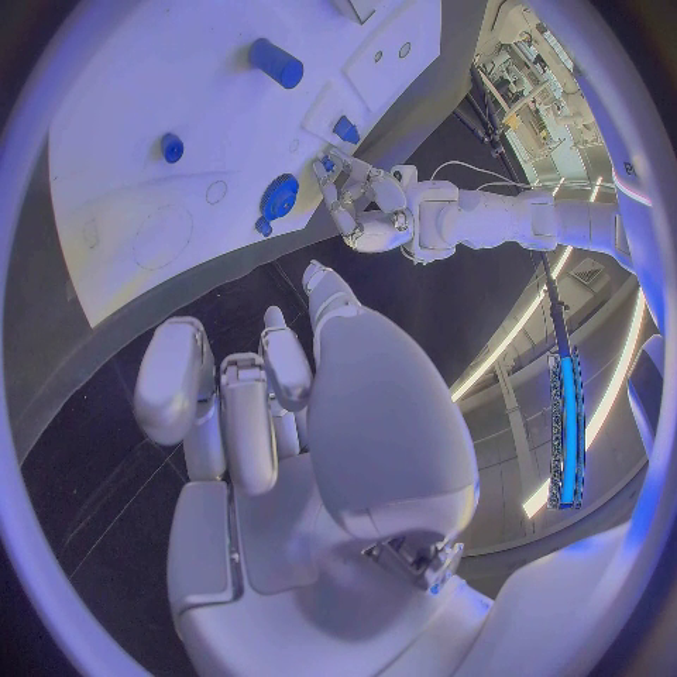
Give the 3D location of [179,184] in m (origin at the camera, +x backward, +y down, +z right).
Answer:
(-0.105, -0.100, -0.124)

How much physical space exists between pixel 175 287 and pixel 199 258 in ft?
0.141

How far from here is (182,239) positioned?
15.0cm

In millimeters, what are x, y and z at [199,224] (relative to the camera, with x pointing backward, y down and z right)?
(-158, -95, -139)

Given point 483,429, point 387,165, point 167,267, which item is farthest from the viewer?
point 483,429

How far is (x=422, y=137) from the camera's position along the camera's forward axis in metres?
0.438

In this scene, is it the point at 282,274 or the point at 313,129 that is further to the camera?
the point at 282,274

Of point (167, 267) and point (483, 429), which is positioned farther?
point (483, 429)

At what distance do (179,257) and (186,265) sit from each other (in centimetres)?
2.1

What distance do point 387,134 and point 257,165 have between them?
309 millimetres

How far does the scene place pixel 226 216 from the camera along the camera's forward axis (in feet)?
0.607

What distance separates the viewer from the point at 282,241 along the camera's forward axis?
38.0 centimetres

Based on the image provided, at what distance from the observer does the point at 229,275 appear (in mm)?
297

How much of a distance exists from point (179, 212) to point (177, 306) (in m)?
0.139

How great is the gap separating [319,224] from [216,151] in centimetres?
38.3

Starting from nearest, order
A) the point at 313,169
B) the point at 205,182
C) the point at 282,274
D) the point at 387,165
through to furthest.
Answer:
the point at 205,182
the point at 313,169
the point at 387,165
the point at 282,274

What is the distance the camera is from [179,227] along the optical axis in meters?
0.137

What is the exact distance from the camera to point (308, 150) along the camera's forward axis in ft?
0.666

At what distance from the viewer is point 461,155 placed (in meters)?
0.464

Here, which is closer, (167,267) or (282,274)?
(167,267)

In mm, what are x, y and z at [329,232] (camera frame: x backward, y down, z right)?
(-583, -276, -8)

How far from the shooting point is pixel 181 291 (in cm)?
20.6

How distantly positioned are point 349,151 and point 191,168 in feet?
0.867
